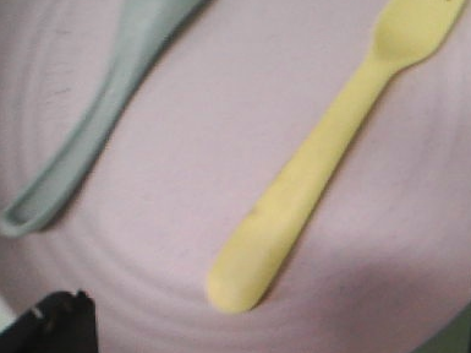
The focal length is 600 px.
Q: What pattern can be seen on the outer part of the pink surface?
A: Concentric curved ridges
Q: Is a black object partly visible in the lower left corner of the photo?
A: Yes, a black object is partly visible in the lower left corner.
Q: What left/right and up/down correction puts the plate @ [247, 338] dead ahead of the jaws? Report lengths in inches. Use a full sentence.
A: The in-plane displacement between the gripper axis and the plate @ [247, 338] amounts to 0.4 inches left and 2.4 inches down.
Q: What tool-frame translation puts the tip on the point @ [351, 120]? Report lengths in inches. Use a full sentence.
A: In the tool frame, the point @ [351, 120] is offset from the fingertips by 1.1 inches right, 0.3 inches up and 4.6 inches forward.
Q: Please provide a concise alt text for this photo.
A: A yellow utensil and a grey-green utensil lie on a pink plate.
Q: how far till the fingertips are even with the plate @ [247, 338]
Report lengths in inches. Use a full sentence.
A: The remaining forward travel before the fingers are even with the plate @ [247, 338] is 3.2 inches.
